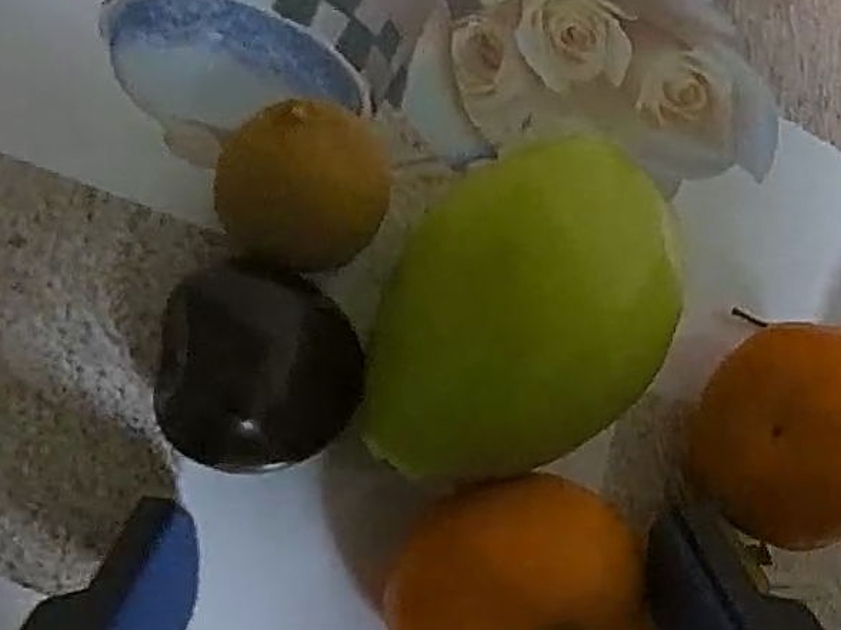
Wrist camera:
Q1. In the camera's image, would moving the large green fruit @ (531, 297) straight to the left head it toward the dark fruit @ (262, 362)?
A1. yes

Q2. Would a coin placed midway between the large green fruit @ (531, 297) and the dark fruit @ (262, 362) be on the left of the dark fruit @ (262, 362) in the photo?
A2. no

